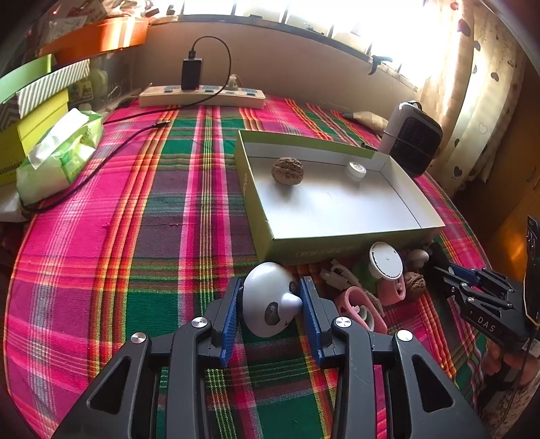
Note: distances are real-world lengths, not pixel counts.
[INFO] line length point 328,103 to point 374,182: 42.2 cm
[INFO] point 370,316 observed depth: 12.7 cm
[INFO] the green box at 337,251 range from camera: 14.9 cm
